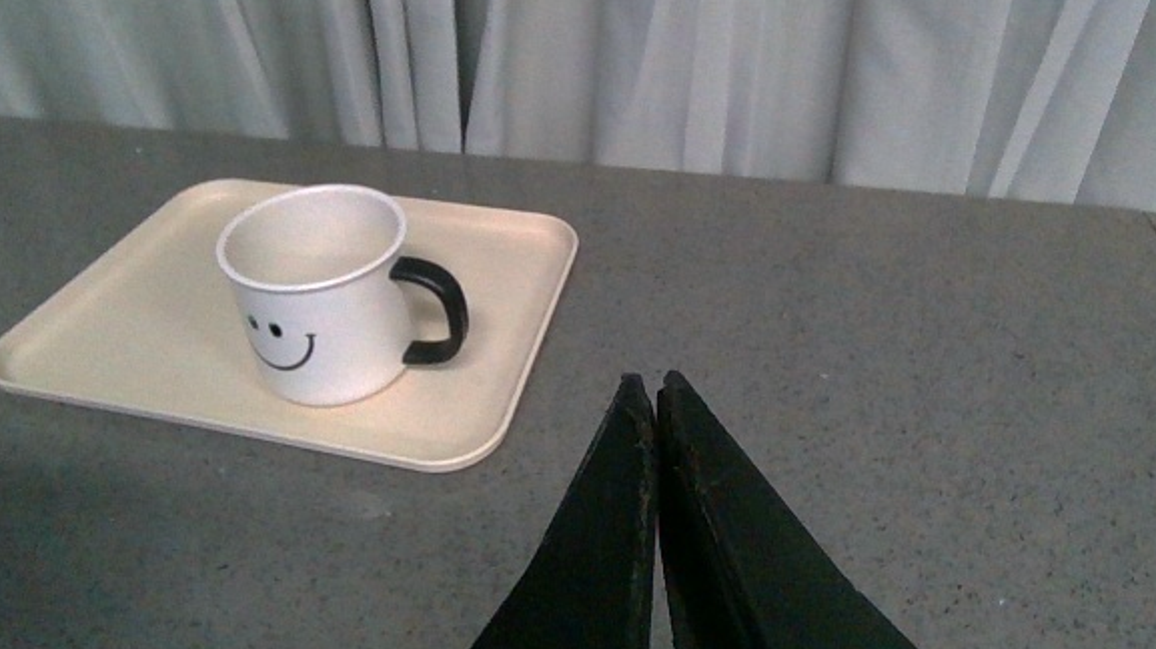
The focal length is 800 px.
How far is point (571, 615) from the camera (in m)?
0.062
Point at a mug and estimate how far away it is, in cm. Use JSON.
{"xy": [315, 263], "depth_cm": 45.0}
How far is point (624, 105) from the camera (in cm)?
61.2
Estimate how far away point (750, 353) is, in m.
0.460
